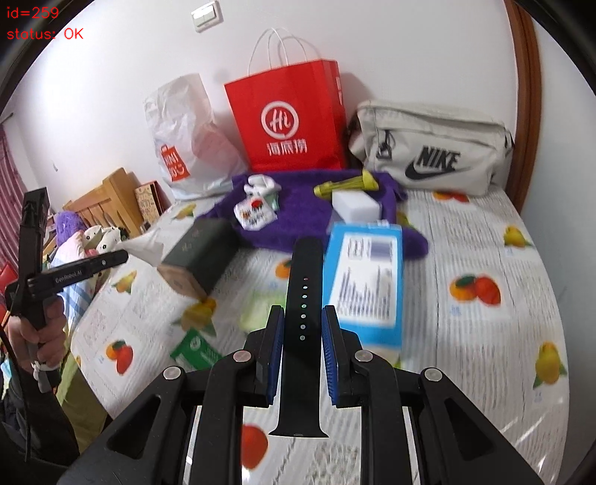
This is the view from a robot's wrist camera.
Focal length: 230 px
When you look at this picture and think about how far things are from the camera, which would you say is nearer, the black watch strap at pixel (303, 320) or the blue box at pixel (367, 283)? black watch strap
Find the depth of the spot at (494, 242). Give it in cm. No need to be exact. 29
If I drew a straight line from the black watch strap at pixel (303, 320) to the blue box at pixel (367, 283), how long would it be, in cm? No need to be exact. 12
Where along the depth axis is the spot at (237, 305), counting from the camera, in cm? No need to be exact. 30
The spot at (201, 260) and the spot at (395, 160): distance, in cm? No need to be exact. 39
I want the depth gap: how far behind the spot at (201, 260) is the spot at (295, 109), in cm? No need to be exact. 10
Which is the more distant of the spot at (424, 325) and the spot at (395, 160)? spot at (395, 160)
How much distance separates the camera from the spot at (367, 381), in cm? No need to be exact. 7
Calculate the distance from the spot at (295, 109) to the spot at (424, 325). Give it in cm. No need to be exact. 44
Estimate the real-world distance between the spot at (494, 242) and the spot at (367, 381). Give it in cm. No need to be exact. 38
